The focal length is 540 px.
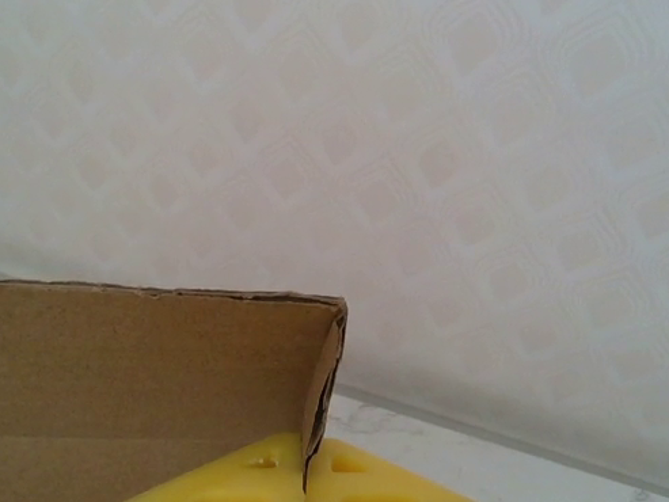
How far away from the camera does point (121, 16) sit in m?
0.337

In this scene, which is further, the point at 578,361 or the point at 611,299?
the point at 578,361

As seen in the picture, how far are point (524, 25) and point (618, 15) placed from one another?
0.043 meters

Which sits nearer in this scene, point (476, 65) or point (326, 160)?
point (476, 65)

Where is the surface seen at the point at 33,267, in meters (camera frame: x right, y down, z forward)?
(-0.284, 0.016, 0.484)

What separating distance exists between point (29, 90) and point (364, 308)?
0.299 meters

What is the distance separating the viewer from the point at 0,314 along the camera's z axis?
96mm

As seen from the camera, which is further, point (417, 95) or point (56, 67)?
point (56, 67)

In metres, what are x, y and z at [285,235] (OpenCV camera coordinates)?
(-0.036, -0.011, 0.389)

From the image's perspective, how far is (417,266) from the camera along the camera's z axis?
37.3cm

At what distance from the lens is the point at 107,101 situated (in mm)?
371

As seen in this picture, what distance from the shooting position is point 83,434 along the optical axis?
111 millimetres

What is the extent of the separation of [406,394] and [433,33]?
0.270 metres

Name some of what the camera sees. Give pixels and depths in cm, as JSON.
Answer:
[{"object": "wall", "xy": [410, 133], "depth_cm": 32.7}]

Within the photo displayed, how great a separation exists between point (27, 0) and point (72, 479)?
1.163 ft

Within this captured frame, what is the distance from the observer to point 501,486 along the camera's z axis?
0.368m

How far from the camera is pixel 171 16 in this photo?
0.329 m

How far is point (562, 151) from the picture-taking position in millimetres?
310
